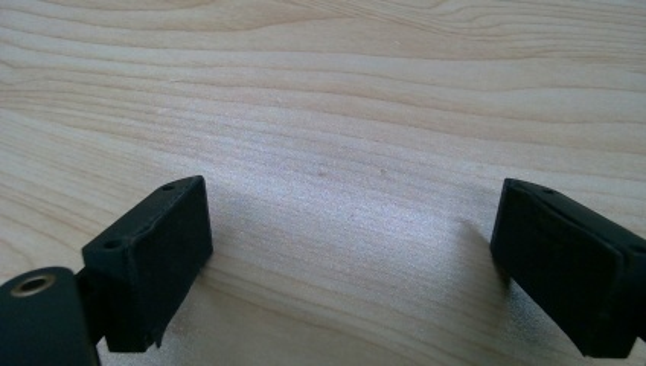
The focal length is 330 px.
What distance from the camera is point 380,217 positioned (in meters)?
0.104

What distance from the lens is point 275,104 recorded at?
124 millimetres

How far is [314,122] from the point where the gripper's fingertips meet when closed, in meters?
0.032

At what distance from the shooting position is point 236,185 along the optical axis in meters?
0.109

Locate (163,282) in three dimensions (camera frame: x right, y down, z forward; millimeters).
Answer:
(-32, 20, 67)

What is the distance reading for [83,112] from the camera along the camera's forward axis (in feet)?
0.401

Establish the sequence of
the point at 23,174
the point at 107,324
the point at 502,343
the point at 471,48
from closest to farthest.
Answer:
the point at 107,324
the point at 502,343
the point at 23,174
the point at 471,48

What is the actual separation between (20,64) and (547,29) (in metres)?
0.221

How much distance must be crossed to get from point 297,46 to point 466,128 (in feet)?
0.246

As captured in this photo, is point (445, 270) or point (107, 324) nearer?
point (107, 324)

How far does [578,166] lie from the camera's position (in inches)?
4.44

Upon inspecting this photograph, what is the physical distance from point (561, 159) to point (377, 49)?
0.262ft

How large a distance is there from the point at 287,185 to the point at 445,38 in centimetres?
9.4

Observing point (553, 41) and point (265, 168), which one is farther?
point (553, 41)

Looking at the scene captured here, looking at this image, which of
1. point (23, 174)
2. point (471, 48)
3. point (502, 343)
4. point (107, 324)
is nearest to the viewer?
point (107, 324)

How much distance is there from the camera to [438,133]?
11.8cm

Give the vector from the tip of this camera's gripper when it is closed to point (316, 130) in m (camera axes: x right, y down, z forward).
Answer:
(-0.011, -0.025, 0.006)

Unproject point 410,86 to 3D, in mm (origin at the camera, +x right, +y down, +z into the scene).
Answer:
(34, -37, 128)

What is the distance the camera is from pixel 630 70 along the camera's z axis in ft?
0.436

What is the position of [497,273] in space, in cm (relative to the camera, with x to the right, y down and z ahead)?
(5.1, 2.7, 9.7)

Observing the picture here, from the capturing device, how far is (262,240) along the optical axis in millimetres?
101

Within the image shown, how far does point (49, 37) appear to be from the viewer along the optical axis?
14.0 centimetres

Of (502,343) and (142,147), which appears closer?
(502,343)

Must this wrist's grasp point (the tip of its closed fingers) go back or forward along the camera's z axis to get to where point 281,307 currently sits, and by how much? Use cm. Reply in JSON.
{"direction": "back", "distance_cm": 2.0}

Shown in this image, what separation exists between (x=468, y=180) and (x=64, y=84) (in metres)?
0.155

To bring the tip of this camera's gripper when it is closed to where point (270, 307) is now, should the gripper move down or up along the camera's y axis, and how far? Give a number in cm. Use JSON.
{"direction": "down", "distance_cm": 2.8}
